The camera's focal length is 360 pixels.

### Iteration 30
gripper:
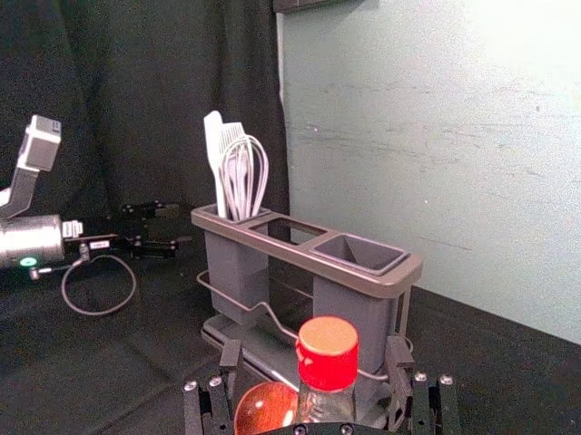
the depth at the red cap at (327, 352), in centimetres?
16.0 centimetres
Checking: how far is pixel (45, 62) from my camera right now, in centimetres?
70.3 centimetres
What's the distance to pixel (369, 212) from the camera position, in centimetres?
92.1 centimetres
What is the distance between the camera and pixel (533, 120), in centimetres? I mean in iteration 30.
63.6 centimetres
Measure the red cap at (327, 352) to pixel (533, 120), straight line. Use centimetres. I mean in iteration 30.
67.7 centimetres

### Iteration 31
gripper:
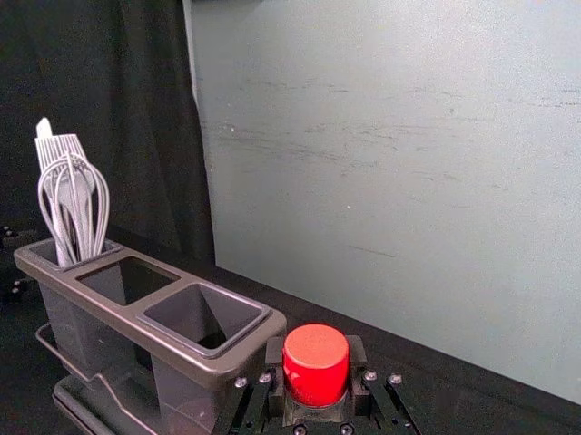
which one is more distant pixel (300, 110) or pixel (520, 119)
pixel (300, 110)
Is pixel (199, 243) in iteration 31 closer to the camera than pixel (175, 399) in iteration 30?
no

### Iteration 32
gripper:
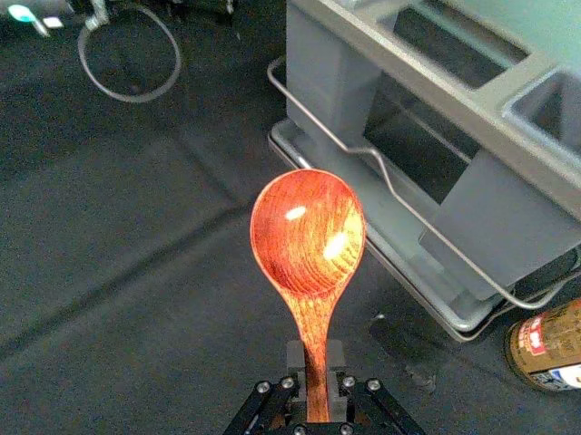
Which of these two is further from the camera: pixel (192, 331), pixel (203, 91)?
pixel (203, 91)
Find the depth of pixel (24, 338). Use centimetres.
25.1 centimetres
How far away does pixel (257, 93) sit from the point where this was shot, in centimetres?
37.9 centimetres
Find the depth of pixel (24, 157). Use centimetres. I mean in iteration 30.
35.0 centimetres
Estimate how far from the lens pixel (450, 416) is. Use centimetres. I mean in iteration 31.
33.3 centimetres
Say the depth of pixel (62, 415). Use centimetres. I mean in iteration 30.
32.8 centimetres
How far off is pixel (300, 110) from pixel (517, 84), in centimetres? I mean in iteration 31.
39.5 centimetres
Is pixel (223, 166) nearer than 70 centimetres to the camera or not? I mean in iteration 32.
yes
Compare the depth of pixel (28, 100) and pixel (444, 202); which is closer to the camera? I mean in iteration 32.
pixel (444, 202)
